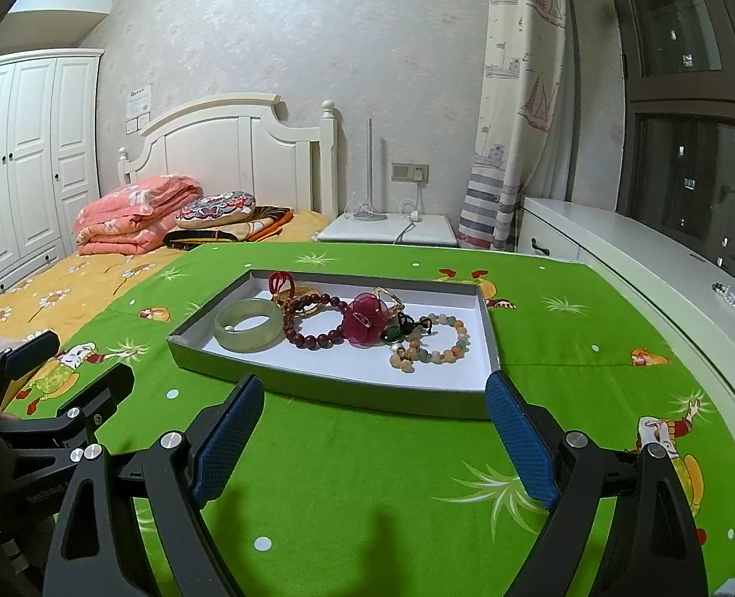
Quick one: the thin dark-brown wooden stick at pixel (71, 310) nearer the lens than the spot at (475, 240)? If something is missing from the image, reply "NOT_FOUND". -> NOT_FOUND
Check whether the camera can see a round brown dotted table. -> No
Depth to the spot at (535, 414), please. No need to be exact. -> 82 mm
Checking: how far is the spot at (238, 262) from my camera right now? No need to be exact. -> 495 mm
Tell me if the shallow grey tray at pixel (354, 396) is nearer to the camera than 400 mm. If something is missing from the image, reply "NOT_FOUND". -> Yes
